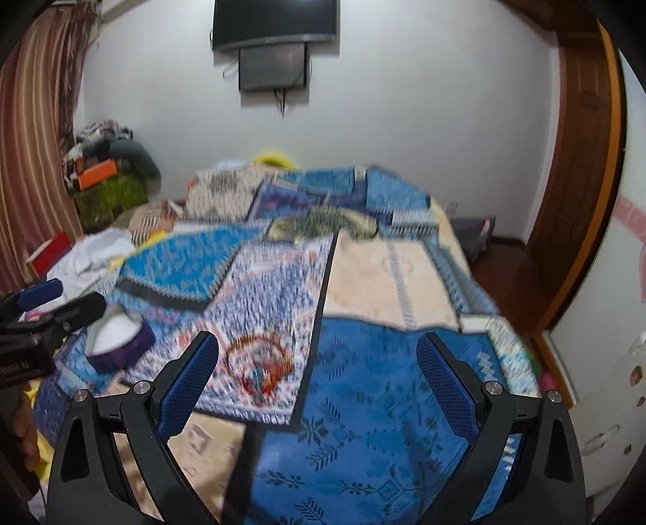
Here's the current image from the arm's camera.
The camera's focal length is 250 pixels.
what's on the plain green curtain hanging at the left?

the curtain at the left isn't plain green, it's striped in brownish and reddish tones.

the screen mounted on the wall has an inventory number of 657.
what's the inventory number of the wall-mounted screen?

the wall-mounted screen's inventory number is 657.

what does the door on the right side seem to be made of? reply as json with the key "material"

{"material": "wood"}

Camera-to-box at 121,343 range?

Maybe 8.2 inches.

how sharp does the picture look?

a bit soft and blurry

